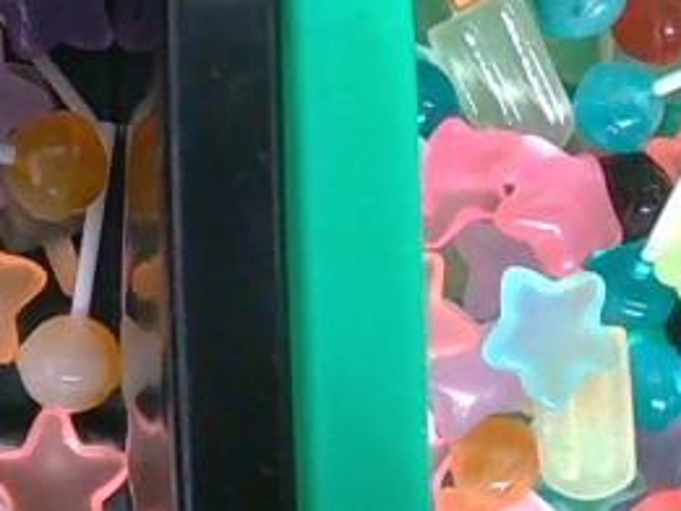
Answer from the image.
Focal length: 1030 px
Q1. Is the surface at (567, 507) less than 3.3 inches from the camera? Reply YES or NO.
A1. NO

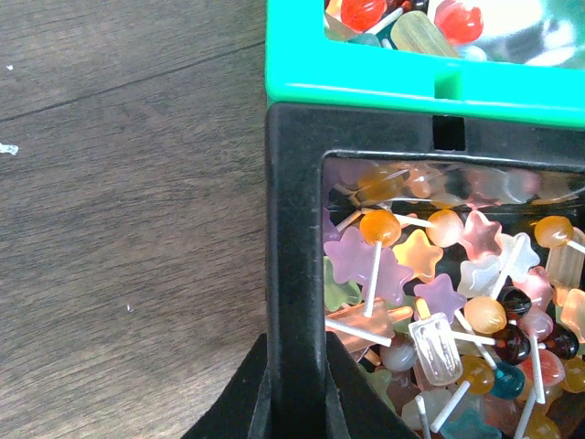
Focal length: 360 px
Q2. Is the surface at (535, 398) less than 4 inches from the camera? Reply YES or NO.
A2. NO

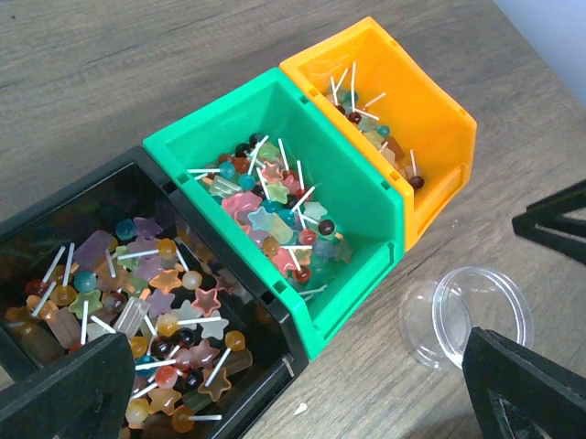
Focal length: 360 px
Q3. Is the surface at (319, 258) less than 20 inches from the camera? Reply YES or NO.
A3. YES

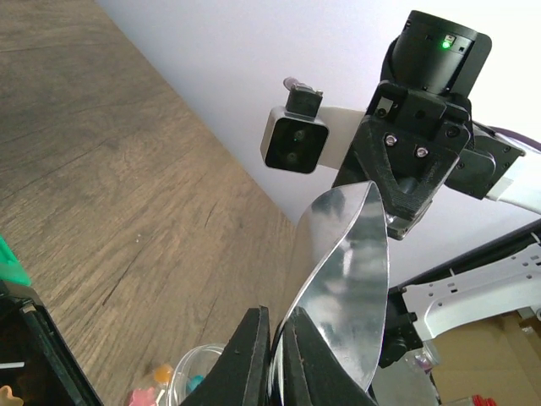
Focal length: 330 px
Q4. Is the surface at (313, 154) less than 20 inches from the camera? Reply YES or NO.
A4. YES

